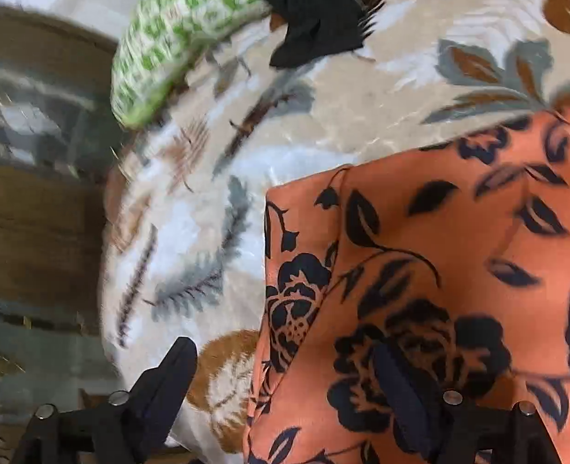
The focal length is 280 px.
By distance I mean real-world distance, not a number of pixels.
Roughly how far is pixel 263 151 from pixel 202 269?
13.5 centimetres

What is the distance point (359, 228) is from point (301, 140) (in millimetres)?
115

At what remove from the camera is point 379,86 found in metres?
0.21

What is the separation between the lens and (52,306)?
0.69 meters

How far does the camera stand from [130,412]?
5.9cm

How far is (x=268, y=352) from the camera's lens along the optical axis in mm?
148

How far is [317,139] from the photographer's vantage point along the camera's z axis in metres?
0.22

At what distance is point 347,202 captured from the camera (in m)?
0.14

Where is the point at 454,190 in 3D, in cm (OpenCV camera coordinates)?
(7.3, -2.0, 10.7)

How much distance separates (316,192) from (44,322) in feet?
3.34

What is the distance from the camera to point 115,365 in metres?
0.42

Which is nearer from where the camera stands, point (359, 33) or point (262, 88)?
point (359, 33)

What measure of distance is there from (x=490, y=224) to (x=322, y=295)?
85 mm

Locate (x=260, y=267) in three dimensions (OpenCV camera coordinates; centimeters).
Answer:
(-1.9, 2.7, 21.4)

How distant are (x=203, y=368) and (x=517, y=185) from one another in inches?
10.73

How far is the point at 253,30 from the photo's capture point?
1.110ft

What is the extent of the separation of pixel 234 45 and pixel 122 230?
390mm

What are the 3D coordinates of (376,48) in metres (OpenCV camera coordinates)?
(0.088, -0.180, 0.224)

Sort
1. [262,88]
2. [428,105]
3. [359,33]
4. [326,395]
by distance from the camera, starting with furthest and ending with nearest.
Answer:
[262,88] > [359,33] > [428,105] > [326,395]

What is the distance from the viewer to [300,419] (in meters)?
0.11

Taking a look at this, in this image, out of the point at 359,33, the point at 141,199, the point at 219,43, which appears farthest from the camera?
the point at 141,199

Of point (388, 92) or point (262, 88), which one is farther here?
point (262, 88)

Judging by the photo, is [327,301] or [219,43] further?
[219,43]
